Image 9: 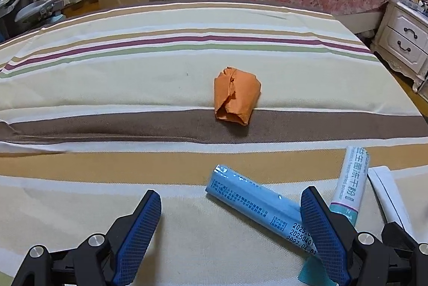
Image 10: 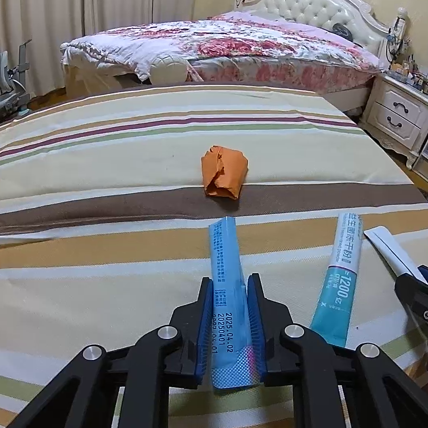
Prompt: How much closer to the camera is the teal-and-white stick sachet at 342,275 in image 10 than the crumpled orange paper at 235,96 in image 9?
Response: 1.2 inches

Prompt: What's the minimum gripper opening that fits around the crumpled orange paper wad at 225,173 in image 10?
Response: Approximately 1.3 inches

